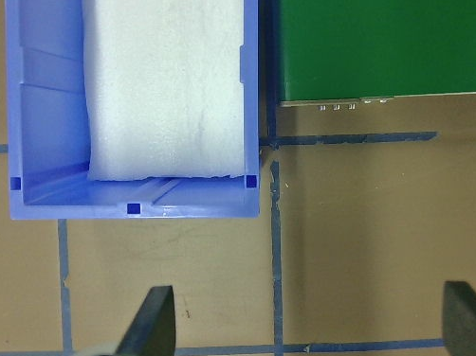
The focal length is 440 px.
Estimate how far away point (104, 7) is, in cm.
45.2
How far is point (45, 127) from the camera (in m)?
0.388
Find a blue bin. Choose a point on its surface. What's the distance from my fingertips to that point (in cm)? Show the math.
Where the fingertips would meet: pixel (305, 294), depth ≈ 16.0 cm
Blue bin: pixel (50, 186), depth ≈ 39.3 cm
Ahead = object depth − fingertip depth = 39.3 − 16.0 = 23.3 cm
Right of the fingertips ≈ -20.9 cm
Down from the fingertips ≈ -1.3 cm
Distance = √(ahead² + right² + down²) = √(23.3² + (-20.9)² + (-1.3)²) = 31.3 cm
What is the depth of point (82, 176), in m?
0.449
